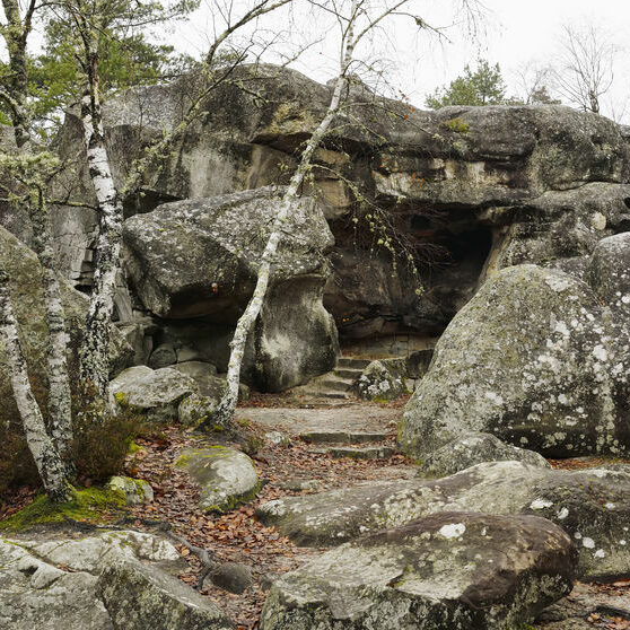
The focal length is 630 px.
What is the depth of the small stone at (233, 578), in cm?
488.7
